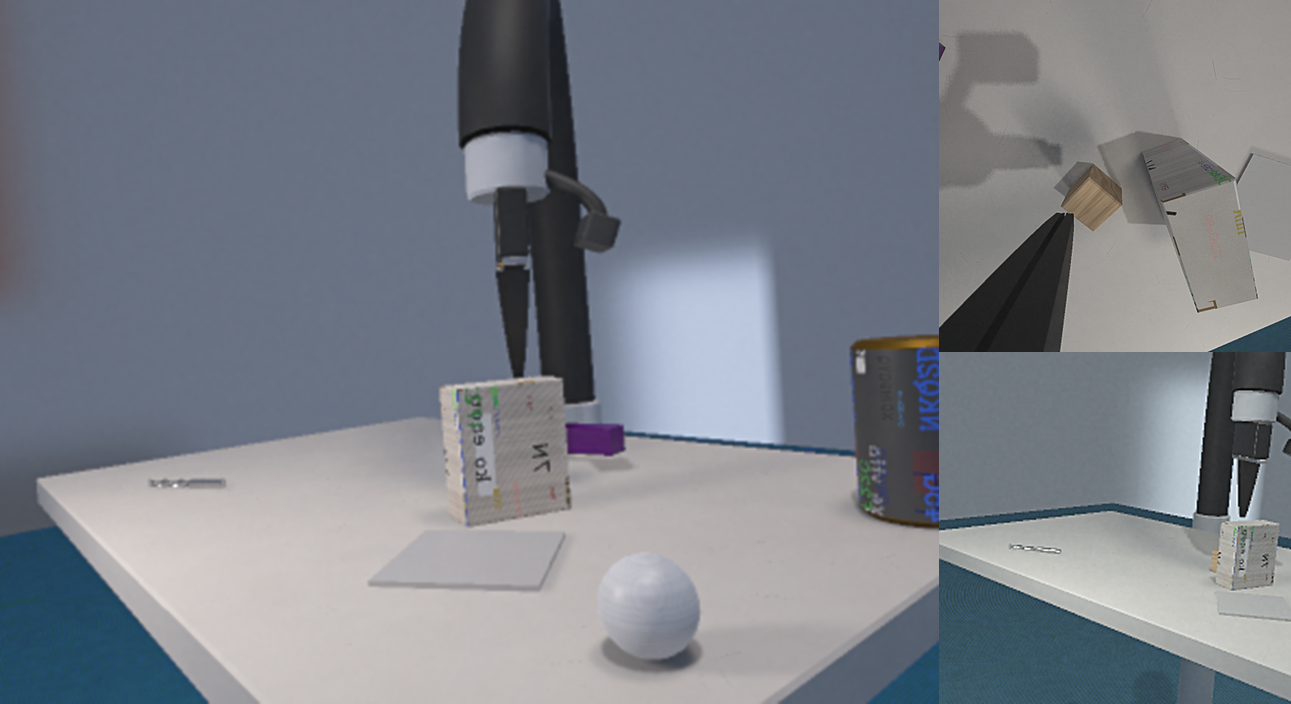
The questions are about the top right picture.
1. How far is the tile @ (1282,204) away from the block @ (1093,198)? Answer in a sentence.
Measured in 3D, the distance from the tile @ (1282,204) to the block @ (1093,198) is 180 mm.
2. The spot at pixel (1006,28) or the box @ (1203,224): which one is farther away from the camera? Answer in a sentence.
Looking at the spot at pixel (1006,28) and the box @ (1203,224), the one further back is the spot at pixel (1006,28).
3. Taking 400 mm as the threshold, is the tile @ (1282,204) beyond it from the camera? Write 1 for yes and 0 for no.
0
